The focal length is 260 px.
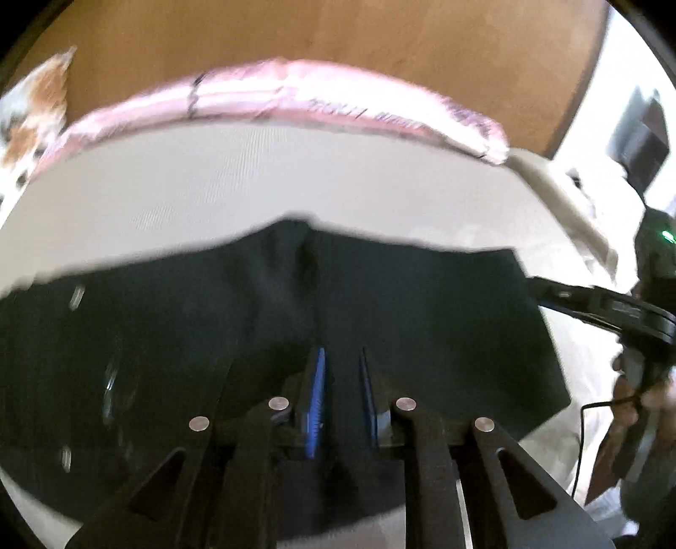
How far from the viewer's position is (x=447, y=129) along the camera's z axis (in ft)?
1.391

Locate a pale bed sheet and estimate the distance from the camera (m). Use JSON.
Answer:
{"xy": [253, 190], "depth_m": 0.258}

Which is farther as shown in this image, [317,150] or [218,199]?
[317,150]

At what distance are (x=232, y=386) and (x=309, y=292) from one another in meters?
0.082

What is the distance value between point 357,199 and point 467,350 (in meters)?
0.199

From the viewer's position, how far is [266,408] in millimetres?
74

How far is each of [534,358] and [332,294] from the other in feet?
0.671

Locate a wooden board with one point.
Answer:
(338, 33)

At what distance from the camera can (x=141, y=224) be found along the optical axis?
0.668ft

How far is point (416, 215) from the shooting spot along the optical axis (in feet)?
0.984

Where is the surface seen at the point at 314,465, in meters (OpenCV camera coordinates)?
(-0.013, 0.101, 0.121)

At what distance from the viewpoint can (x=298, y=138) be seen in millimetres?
343

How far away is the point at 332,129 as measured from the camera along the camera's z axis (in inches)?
15.18

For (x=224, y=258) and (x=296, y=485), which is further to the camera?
(x=224, y=258)

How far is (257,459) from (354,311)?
0.136 meters

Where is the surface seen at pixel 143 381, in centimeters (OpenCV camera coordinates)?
(-12.2, 6.0, 12.0)

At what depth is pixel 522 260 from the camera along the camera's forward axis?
32.1cm

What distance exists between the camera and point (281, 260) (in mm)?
186

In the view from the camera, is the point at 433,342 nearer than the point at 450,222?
Yes
